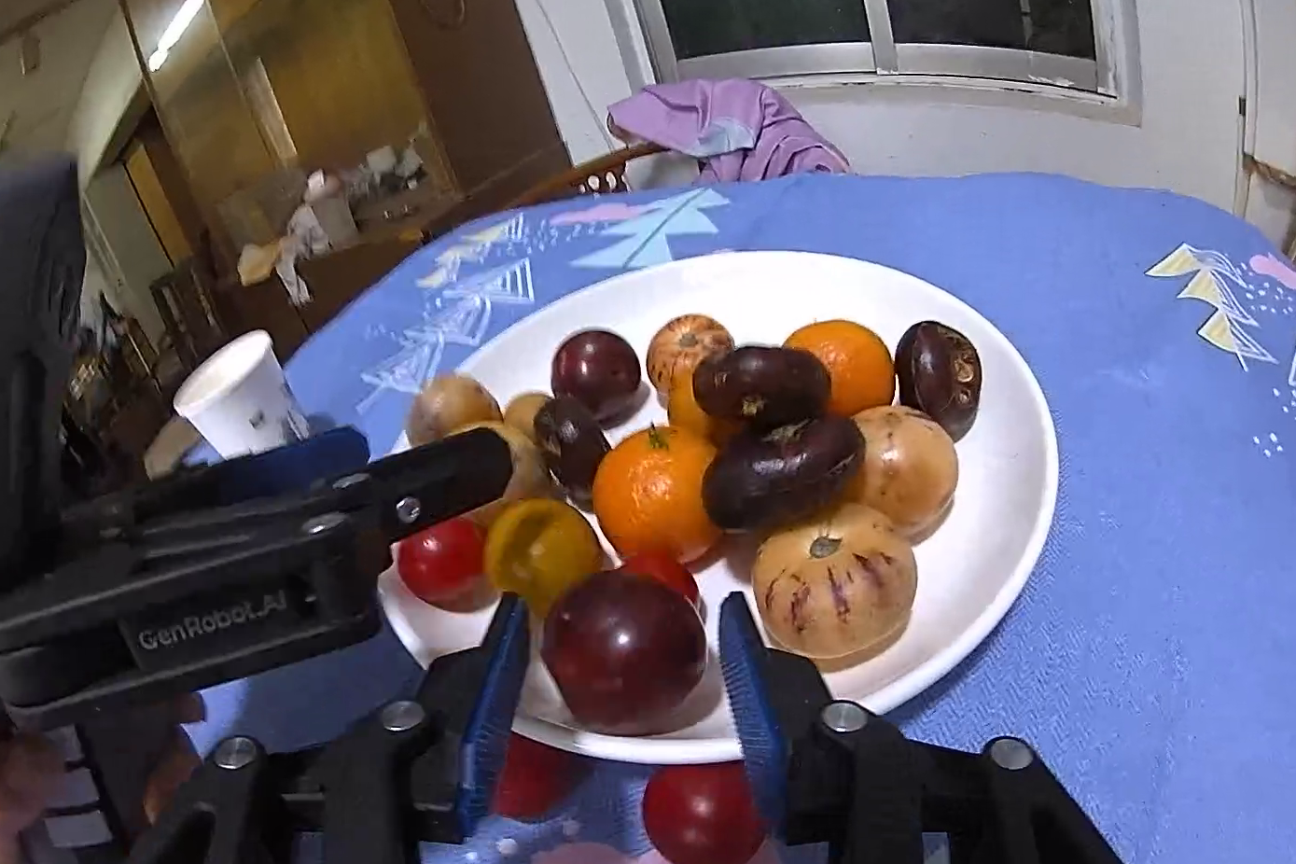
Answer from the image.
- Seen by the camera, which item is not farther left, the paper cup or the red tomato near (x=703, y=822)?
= the red tomato
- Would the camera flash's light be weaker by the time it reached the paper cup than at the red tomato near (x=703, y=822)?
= yes
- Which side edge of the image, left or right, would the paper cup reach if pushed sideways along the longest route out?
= right
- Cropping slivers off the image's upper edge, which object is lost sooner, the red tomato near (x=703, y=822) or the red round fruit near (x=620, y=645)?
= the red round fruit
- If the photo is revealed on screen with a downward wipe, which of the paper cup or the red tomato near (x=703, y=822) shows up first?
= the paper cup
